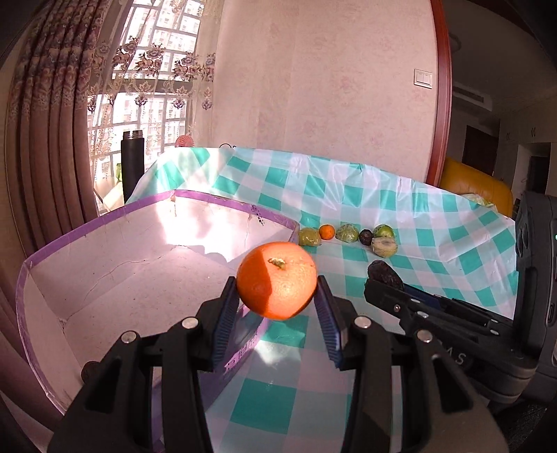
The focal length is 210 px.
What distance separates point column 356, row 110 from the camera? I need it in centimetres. 88 cm.
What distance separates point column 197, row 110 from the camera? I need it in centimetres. 106 cm.
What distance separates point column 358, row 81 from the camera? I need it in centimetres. 81 cm.
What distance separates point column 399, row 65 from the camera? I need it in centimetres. 66 cm.
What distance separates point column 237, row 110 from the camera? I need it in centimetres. 98 cm.
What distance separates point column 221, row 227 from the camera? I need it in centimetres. 35 cm.
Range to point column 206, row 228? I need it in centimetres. 36 cm.
